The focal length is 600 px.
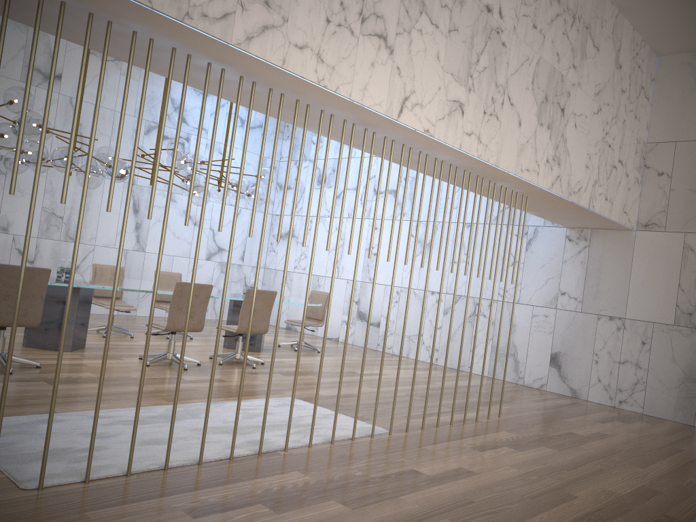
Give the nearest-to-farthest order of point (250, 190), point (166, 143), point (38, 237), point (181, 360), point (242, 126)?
1. point (181, 360)
2. point (250, 190)
3. point (38, 237)
4. point (166, 143)
5. point (242, 126)

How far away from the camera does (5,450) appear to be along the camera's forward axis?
3530mm

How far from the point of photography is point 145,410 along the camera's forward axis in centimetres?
481

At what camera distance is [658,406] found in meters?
8.05

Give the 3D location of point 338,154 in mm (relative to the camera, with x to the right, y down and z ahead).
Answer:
(-208, -2243, 12708)

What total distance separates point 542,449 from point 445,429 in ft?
2.85

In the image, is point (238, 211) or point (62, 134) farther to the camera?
point (238, 211)

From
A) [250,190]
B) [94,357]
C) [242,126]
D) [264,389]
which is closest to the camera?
[264,389]

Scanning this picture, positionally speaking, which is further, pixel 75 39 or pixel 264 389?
pixel 264 389

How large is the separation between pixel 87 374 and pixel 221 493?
3150 mm

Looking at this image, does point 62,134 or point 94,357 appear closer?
point 94,357

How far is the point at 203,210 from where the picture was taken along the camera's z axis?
3.65 meters

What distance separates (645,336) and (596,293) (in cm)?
89

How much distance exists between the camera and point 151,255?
11823 millimetres

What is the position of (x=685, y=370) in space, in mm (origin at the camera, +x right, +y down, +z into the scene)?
(4414, 1427, 7884)

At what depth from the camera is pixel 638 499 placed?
14.2 feet

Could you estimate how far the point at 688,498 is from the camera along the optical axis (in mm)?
4505

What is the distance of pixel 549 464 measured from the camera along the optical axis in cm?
493

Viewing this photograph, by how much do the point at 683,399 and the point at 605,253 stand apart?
2.20 meters

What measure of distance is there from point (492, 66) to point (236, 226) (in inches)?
345

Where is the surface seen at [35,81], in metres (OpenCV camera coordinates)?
(-5.21, -2.99, 10.04)

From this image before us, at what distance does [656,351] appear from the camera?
8139 millimetres

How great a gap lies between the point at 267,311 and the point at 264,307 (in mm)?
86
